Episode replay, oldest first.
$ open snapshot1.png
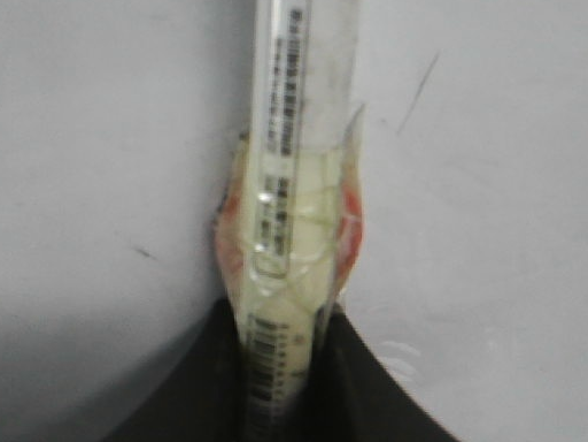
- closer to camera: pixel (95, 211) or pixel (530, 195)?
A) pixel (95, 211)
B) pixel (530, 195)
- A
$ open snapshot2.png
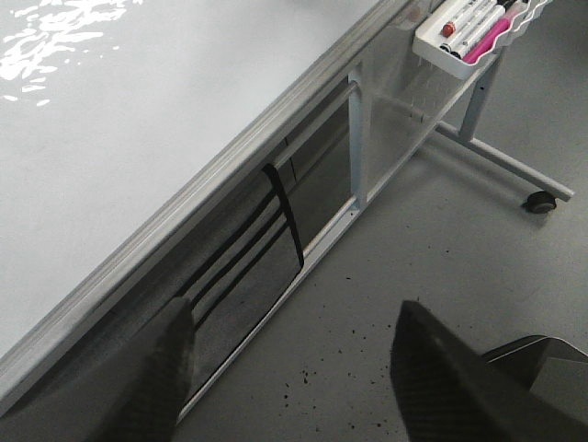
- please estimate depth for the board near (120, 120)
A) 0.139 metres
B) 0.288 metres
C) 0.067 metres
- B
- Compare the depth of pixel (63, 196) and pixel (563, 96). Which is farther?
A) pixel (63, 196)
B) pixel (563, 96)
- B
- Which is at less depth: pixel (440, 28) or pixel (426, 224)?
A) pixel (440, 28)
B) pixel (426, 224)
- A
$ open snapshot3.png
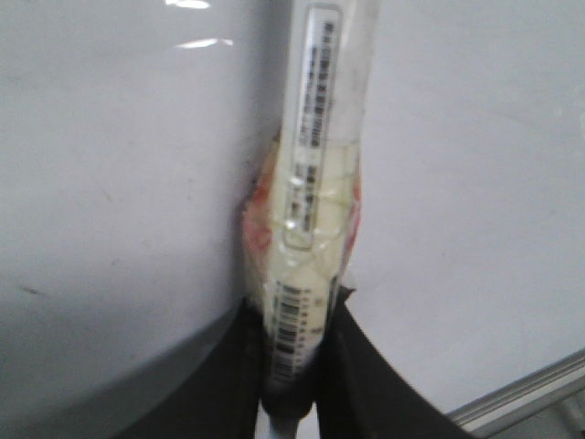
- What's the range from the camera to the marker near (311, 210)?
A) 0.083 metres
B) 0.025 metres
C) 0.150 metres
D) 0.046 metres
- A
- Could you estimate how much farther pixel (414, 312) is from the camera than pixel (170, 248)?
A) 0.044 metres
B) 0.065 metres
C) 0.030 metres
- A
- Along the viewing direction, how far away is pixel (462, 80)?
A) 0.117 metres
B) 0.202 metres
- A
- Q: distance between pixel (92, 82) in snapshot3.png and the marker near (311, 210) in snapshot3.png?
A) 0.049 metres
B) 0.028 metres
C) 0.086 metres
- A
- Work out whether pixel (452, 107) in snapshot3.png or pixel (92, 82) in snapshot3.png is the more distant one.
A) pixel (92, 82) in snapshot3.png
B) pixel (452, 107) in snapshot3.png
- B
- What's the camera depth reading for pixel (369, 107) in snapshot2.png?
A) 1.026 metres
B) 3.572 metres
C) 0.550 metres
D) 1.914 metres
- C
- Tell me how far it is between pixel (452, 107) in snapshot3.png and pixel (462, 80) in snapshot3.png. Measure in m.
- 0.007 metres
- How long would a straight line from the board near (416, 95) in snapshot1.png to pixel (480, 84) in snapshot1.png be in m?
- 0.014 metres
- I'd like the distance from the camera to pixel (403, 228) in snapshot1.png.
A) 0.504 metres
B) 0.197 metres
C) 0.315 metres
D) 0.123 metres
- D
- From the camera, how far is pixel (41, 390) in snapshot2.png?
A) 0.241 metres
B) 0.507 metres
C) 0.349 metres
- C
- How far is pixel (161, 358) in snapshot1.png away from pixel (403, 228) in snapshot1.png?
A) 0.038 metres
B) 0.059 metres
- B
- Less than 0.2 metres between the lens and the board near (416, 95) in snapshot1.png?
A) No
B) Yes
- B
